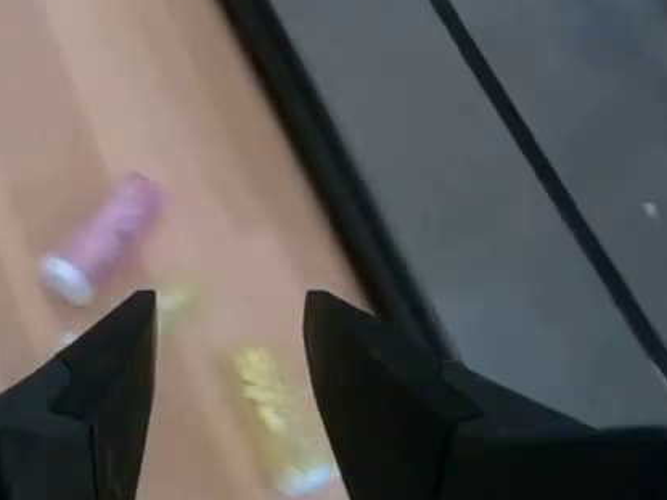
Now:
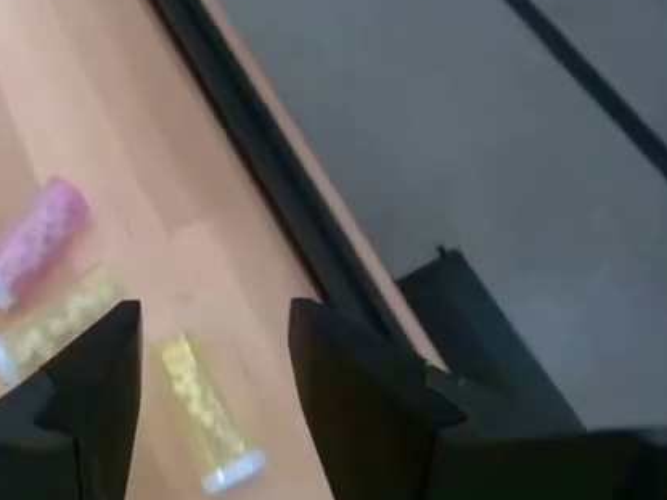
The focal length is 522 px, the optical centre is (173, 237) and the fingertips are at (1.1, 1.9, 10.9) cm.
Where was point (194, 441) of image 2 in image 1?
[266, 444]
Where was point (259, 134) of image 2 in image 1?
[330, 153]
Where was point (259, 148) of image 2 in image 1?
[329, 166]
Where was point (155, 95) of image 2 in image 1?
[223, 100]
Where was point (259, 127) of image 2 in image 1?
[330, 148]
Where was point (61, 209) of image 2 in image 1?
[140, 205]
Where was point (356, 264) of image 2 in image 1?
[413, 284]
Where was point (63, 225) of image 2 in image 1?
[141, 221]
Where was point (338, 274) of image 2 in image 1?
[397, 292]
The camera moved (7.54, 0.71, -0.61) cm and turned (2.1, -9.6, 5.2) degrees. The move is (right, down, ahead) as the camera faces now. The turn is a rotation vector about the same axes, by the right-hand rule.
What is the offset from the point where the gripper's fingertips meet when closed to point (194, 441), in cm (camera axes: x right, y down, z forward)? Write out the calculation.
Match in image 1: (266, 444)
Lens distortion: small
Corrected for the turn = (266, 444) rotated by (-2.1, 9.6, -5.2) degrees = (383, 463)
Parallax in x = 383 - 194 = 189 px
Pixels from centre = 383 - 173 = 210 px
Depth = (focal length · move right - pixels from centre · move ahead) / parallax = (522 · 7.54 - 210 · (-0.61)) / 189 = (3935.88 - (-128.1)) / 189 = 4063.98 / 189 = 21.5 cm
Right of the camera = (x - centre x) · depth / focal length = (194 - 173) · 21.5 / 522 = 0.9 cm
Down from the camera = (y - centre y) · depth / focal length = (441 - 237) · 21.5 / 522 = 8.4 cm
Offset = (right, down, depth) - fingertips = (0.9, 8.4, 21.5) - (1.1, 1.9, 10.9) = (-0.2, 6.5, 10.6) cm
Would the fingertips close on that exact spot? no
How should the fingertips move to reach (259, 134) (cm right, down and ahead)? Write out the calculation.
Match in image 1: (330, 153)
Lens distortion: small
Corrected for the turn = (330, 153) rotated by (-2.1, 9.6, -5.2) degrees = (422, 149)
Parallax in x = 422 - 259 = 163 px
Pixels from centre = 422 - 173 = 249 px
Depth = (focal length · move right - pixels from centre · move ahead) / parallax = (522 · 7.54 - 249 · (-0.61)) / 163 = (3935.88 - (-151.89)) / 163 = 4087.77 / 163 = 25.1 cm
Right of the camera = (x - centre x) · depth / focal length = (259 - 173) · 25.1 / 522 = 4.1 cm
Down from the camera = (y - centre y) · depth / focal length = (134 - 237) · 25.1 / 522 = -5.0 cm
Offset = (right, down, depth) - fingertips = (4.1, -5.0, 25.1) - (1.1, 1.9, 10.9) = (3.0, -6.9, 14.2) cm
Would the fingertips close on that exact spot? no
